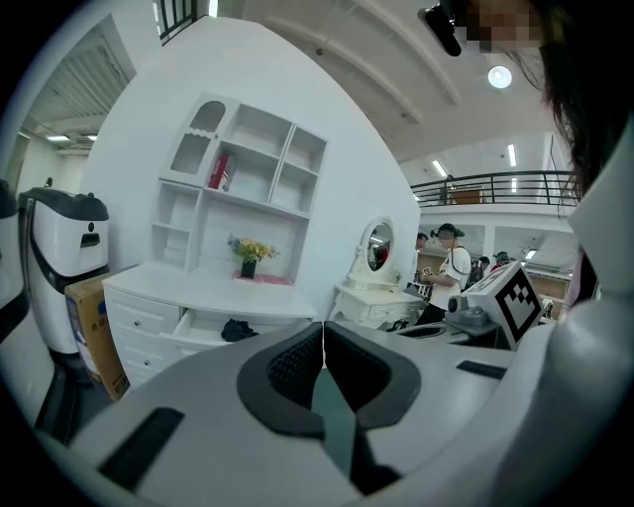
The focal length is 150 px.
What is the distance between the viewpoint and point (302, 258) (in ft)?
3.42

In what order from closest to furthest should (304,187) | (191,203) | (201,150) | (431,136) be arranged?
(201,150)
(191,203)
(304,187)
(431,136)

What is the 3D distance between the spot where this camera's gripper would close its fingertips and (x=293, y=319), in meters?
0.77

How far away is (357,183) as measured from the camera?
57.40 inches

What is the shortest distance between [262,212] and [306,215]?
0.36 m

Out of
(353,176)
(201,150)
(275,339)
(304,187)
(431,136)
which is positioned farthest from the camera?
(431,136)

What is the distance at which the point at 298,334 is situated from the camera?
8.8 centimetres

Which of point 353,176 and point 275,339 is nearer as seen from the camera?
point 275,339

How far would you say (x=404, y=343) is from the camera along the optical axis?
0.07 m

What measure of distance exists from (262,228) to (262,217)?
84 millimetres

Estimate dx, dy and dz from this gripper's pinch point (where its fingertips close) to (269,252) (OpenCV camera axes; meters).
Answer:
(-0.311, -0.050, 0.791)

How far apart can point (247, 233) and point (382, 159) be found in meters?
1.77

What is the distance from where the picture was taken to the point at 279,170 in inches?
34.85

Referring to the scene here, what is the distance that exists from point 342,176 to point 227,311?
4.632ft

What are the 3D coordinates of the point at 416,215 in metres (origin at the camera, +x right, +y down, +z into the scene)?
(1.569, -0.581, 2.123)

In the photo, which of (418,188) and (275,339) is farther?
(418,188)

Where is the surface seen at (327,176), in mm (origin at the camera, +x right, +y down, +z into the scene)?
(78, -684, 1280)

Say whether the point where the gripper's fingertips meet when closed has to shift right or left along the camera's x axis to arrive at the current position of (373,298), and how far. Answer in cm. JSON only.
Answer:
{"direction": "right", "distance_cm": 49.3}

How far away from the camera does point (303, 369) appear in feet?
0.25

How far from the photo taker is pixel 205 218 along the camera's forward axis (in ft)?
2.90

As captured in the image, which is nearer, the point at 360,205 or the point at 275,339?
the point at 275,339

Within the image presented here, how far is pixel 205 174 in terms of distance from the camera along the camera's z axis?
26.74 inches

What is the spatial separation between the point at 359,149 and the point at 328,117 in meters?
0.47

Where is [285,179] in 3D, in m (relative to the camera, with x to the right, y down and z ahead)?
(-0.269, -0.586, 1.135)

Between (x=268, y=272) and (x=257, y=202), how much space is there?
0.57 m

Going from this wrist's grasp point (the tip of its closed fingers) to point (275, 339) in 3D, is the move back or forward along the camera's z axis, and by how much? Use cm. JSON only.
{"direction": "back", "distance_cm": 3.0}

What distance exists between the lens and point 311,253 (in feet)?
4.31
